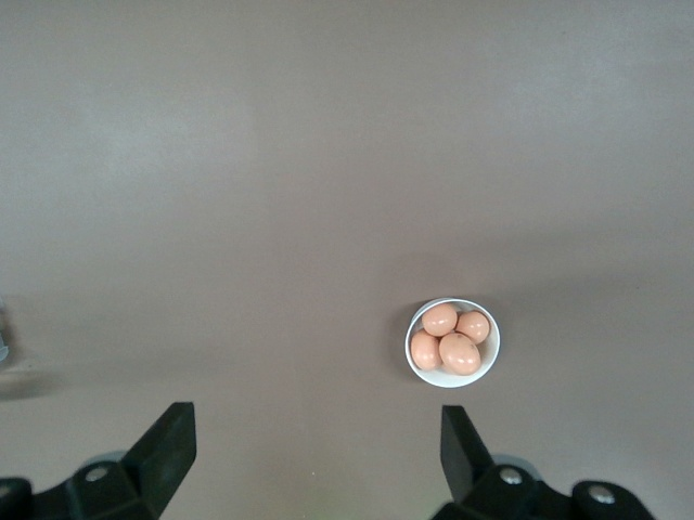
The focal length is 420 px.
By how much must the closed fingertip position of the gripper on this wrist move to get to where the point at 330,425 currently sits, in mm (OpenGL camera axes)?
(-17, -175, -435)

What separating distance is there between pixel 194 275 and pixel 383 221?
0.257m

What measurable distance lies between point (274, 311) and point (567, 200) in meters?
0.404

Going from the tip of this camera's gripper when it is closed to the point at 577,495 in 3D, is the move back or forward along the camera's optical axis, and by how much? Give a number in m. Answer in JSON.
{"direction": "back", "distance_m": 0.067}

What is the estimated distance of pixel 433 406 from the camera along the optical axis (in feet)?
1.945

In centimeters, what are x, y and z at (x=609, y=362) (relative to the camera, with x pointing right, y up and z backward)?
(36.1, -14.0, -57.7)

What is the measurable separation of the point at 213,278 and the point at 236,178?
13.6 cm

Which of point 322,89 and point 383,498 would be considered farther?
point 383,498

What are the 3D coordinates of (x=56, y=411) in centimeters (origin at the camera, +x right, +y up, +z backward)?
(-41.9, -21.4, -59.5)

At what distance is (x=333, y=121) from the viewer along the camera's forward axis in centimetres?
50.8

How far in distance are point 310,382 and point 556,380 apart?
344mm

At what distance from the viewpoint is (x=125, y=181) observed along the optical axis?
1.717 feet

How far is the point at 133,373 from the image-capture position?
1.909ft

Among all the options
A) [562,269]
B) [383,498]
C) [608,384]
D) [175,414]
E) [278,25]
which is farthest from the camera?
[383,498]

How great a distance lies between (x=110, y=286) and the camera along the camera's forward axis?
1.817ft

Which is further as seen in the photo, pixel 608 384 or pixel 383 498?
pixel 383 498

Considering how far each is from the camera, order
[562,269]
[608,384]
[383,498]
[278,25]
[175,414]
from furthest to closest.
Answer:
[383,498] → [608,384] → [562,269] → [278,25] → [175,414]

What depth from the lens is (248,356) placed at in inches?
22.66

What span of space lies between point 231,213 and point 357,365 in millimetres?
264

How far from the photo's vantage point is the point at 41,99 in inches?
19.76

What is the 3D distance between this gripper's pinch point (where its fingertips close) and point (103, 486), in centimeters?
8.0

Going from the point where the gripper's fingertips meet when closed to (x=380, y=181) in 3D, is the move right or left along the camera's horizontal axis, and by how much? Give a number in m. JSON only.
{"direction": "right", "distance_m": 0.049}

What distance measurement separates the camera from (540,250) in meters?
0.543

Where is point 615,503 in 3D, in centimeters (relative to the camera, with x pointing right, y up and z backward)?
(5.9, -5.3, -9.2)

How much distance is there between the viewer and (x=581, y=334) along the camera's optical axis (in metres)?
0.569

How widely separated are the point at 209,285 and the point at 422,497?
444mm

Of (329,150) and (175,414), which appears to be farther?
(329,150)
